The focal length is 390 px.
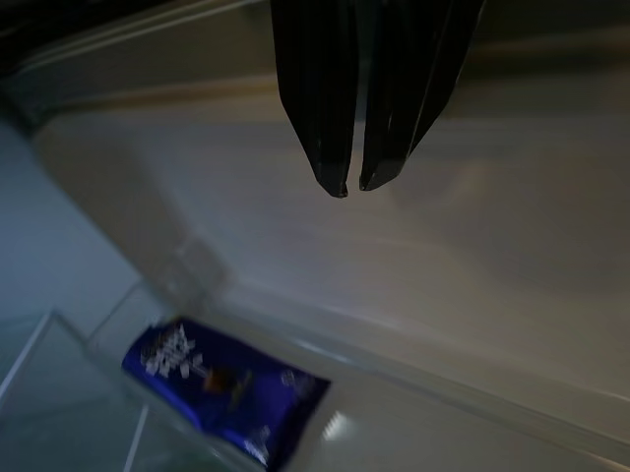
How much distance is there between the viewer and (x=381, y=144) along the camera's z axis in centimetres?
8.0

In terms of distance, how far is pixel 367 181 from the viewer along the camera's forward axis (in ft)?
0.308

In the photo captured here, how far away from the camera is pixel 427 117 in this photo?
0.075m

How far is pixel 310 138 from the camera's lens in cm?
8.1

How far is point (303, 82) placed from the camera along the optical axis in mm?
71

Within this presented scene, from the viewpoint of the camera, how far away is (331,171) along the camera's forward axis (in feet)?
0.299
